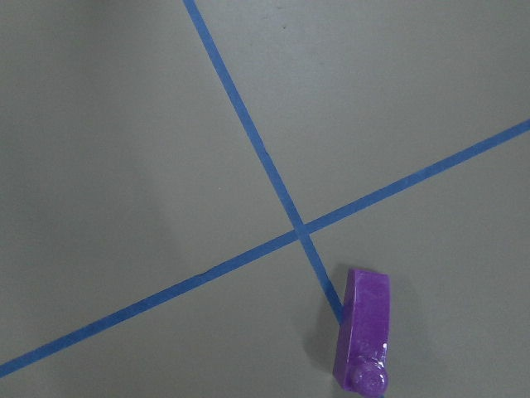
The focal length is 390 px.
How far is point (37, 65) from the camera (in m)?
0.368
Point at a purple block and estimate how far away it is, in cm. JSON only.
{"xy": [359, 371], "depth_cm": 29.2}
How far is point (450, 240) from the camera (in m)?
0.355
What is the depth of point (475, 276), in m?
0.351
